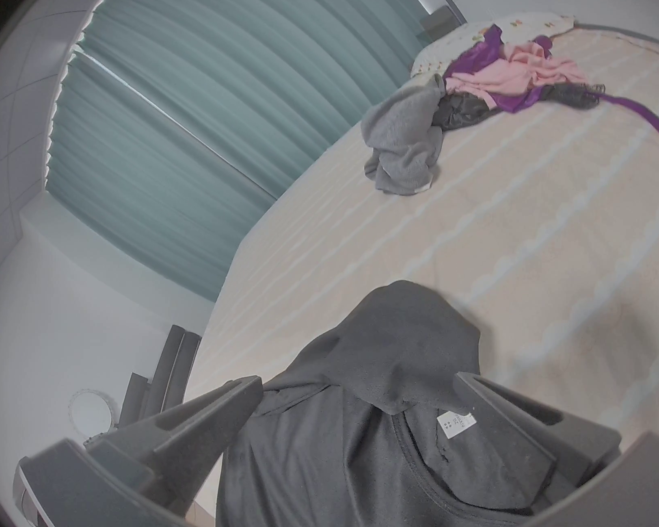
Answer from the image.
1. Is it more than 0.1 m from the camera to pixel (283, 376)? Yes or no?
Yes
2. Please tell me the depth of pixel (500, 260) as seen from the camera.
0.160 m
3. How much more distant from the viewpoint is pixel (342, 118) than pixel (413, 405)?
1.112 m
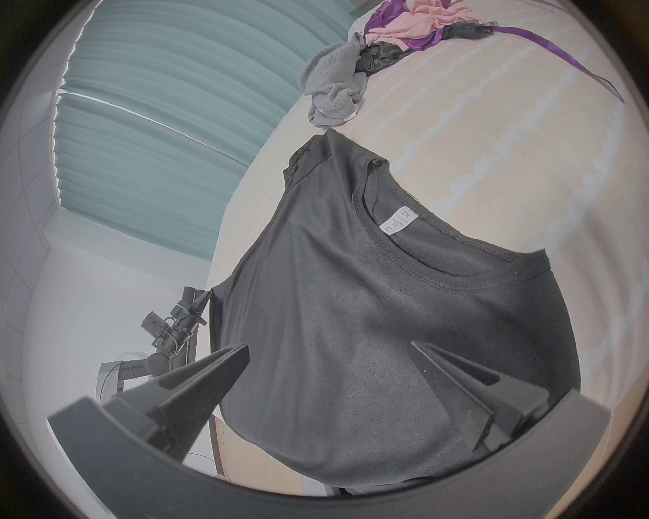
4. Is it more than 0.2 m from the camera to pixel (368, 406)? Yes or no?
No
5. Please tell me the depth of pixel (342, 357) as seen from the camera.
0.148 m
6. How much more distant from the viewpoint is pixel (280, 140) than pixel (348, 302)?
0.491 m
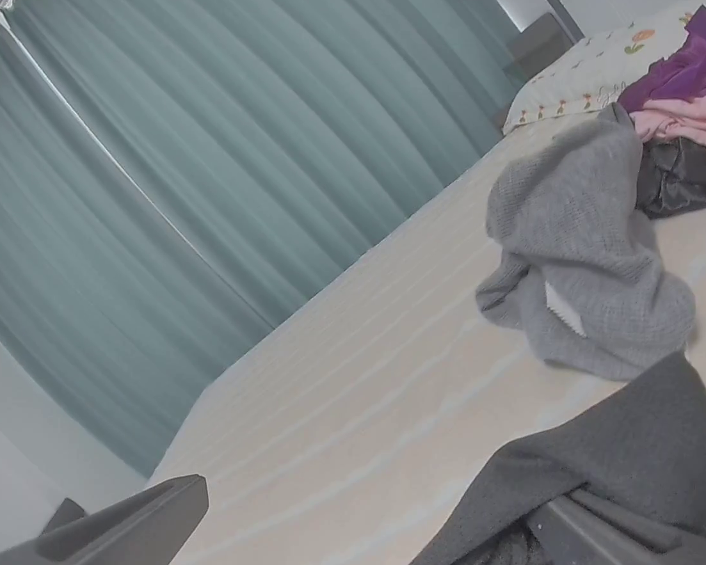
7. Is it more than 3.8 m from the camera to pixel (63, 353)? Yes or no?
No
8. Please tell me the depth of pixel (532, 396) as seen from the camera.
0.217 m
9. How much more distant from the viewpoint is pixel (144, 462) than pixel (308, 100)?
0.625 m
